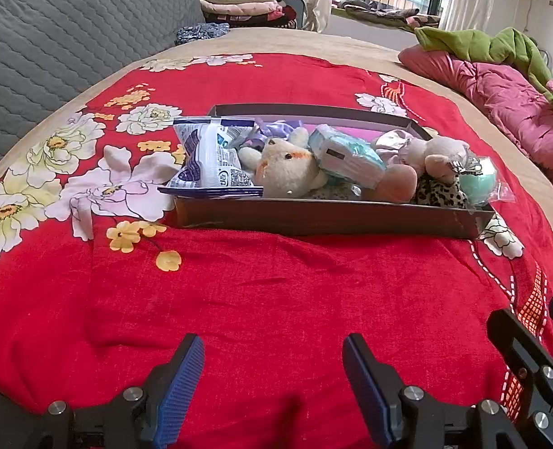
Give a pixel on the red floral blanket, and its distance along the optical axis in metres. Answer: column 261, row 303, 0.175 metres
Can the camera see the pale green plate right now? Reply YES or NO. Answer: NO
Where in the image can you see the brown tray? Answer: column 324, row 222
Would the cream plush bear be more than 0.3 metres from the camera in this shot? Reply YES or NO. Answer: NO
